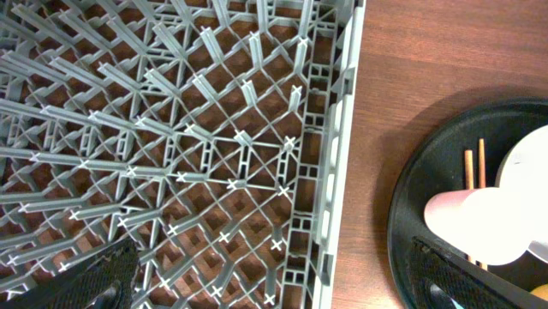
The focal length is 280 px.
(1) Find out if the spot at (378, 196) is farther than 200 mm from the camera
Solution: yep
(2) Can you measure the spot at (491, 95) to the spot at (63, 185)? Tell me briefly.
Solution: The straight-line distance between the spot at (491, 95) and the spot at (63, 185) is 589 mm.
(3) Depth reading at the spot at (511, 142)? Tell me briefly.
Solution: The distance between the lens and the spot at (511, 142) is 371 mm.
(4) Less than 160 mm from the camera: is that where the spot at (491, 95) is?
Solution: nope
